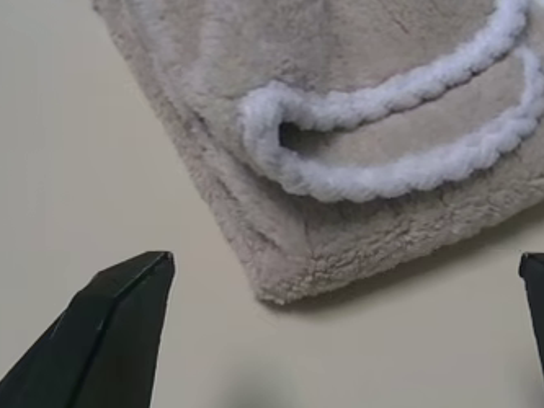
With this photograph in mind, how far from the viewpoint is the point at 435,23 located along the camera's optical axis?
0.663 ft

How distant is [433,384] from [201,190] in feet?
0.30

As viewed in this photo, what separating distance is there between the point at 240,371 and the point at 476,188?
0.08m

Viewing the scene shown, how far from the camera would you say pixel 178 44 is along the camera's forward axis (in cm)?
20.4

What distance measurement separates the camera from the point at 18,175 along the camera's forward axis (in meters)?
0.21

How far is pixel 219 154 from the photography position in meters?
0.18

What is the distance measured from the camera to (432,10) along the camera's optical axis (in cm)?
20.4

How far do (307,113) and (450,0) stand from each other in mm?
69

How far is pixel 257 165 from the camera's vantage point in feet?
0.54

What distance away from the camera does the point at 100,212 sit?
20.2 centimetres

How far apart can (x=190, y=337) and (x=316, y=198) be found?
0.05 m

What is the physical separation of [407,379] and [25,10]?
0.685 feet

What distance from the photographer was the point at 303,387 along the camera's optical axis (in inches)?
6.64

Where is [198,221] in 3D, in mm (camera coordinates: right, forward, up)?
(-23, 201, -5)

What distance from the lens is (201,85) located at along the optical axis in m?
0.18

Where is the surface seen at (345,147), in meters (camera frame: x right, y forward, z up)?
(0.020, 0.178, 0.015)

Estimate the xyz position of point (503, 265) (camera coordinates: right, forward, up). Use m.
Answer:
(0.071, 0.194, -0.019)

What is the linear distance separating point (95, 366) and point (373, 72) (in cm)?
13.2
